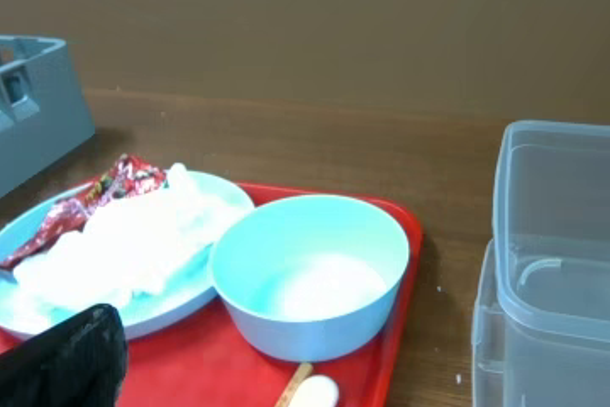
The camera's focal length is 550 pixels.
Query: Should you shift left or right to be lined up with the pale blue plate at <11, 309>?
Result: The answer is left.
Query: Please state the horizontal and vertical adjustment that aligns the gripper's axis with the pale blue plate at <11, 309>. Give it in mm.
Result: Shift 239 millimeters left and 174 millimeters down.
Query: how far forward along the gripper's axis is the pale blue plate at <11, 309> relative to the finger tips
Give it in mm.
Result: 192 millimeters or so.
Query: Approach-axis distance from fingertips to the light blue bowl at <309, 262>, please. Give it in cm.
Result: It's 24.0 centimeters.
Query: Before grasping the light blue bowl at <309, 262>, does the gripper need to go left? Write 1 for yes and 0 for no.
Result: 1
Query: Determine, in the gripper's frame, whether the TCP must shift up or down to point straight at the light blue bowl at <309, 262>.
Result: Move the gripper down.
